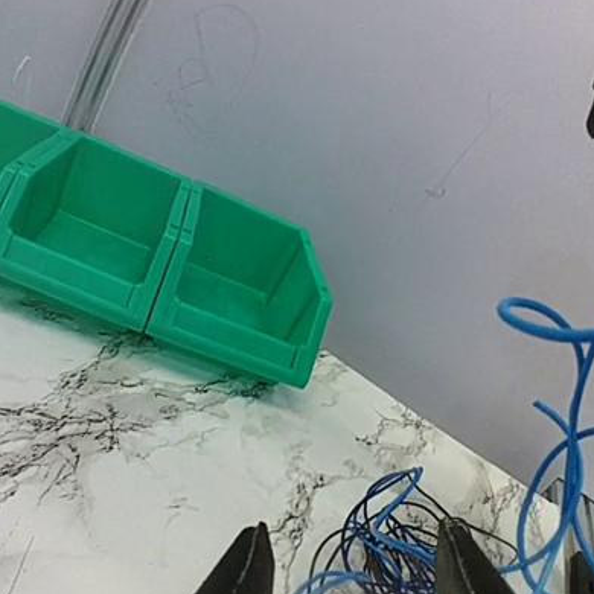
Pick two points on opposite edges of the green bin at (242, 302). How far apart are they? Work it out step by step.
Actual size ~ 11.8 cm
Opposite edges: (172, 260), (328, 315)
Size in the image = sqrt((328 - 172)**2 + (315 - 260)**2) = 165 px
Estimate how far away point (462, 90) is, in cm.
45.6
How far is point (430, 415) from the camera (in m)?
0.51
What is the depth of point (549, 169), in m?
0.45
